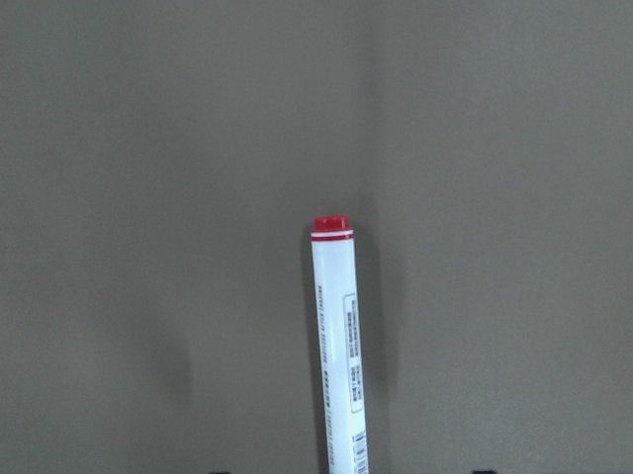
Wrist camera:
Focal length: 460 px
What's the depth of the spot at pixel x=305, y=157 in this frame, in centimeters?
approximately 17.1 cm
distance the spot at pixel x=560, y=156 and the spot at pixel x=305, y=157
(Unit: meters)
approximately 0.096 m
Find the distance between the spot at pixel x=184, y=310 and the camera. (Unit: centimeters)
approximately 17.6 cm
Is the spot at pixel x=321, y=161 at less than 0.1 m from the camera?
no
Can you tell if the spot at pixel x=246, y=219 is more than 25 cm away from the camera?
no
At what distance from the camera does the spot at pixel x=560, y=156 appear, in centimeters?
approximately 17.2 cm
